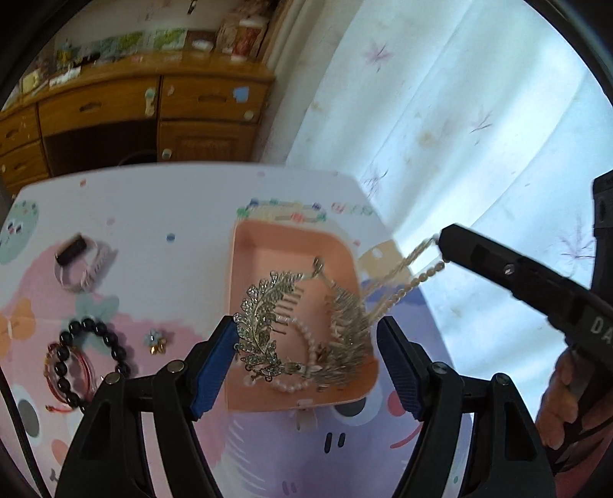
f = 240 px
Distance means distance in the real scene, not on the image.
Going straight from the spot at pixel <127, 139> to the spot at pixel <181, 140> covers 200 mm.
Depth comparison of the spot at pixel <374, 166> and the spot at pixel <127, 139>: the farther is the spot at pixel <127, 139>.
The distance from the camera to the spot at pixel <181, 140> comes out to 625 mm.
